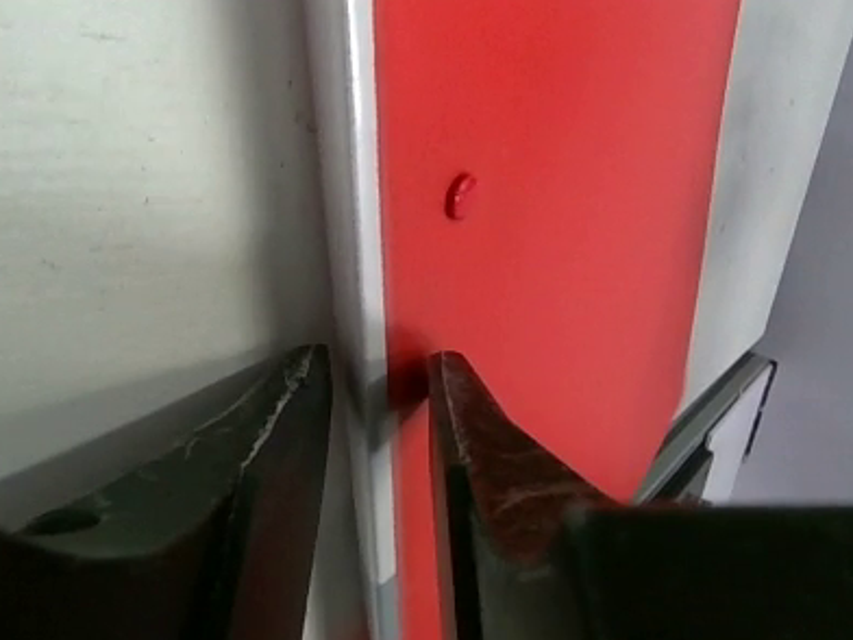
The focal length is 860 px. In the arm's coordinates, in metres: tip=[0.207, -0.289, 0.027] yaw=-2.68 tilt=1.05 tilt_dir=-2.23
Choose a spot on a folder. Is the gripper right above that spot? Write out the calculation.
Folder: pixel (573, 68)
Going straight down, the gripper lands at: (373, 367)
Offset right in the image ~ 0.083 m
Offset up in the image ~ 0.034 m
Image right, in the arm's axes = (cos(yaw), sin(yaw)) = (cos(-2.68), sin(-2.68)) = (-0.895, -0.445)
Image up, in the arm's axes = (-sin(yaw), cos(yaw)) = (0.445, -0.895)
Move = offset right * image right + offset up * image up = 0.083 * (-0.895, -0.445) + 0.034 * (0.445, -0.895) = (-0.059, -0.067) m
Goal = tip + move = (0.207, -0.289) + (-0.059, -0.067) = (0.148, -0.356) m
Distance to move = sqrt((-0.059)**2 + (-0.067)**2) = 0.089 m
Lined up (within 0.02 m)? 0.089 >= 0.02, so no
